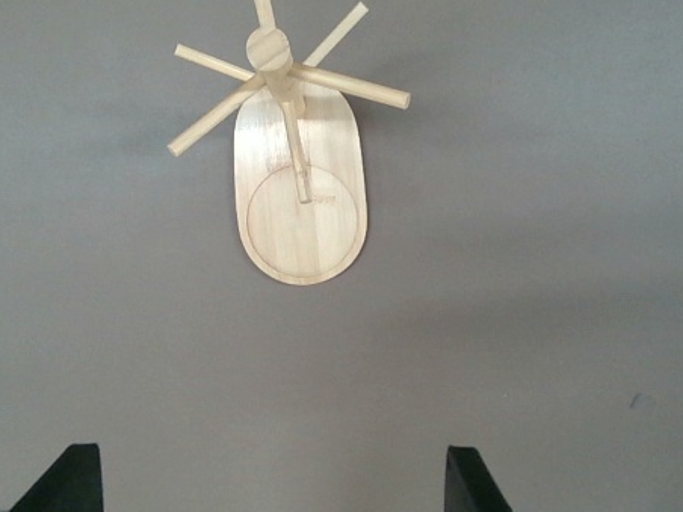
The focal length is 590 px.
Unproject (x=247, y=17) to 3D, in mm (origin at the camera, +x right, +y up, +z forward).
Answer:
(-98, 248, 605)

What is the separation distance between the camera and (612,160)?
2.091ft

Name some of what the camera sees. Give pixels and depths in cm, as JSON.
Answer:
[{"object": "rack", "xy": [293, 148], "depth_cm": 45.3}]

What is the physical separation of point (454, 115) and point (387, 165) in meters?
0.09

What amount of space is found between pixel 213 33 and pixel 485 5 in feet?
0.93

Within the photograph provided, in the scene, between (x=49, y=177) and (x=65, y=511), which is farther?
(x=49, y=177)

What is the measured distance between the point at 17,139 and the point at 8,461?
37.3 centimetres

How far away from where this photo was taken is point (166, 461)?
666 mm

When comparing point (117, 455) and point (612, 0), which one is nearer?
point (612, 0)

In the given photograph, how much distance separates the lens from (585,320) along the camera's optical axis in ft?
2.16

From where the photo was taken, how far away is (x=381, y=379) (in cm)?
66.1

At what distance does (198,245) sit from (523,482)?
46.0cm

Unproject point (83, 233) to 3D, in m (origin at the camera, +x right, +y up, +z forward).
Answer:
(-0.283, 0.025, 0.628)

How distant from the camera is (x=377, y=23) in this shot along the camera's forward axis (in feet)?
2.00

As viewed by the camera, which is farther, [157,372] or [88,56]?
[157,372]

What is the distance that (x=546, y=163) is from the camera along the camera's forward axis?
25.01 inches

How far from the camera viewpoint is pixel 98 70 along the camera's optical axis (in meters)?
0.61

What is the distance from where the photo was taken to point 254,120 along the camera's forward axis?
608 millimetres
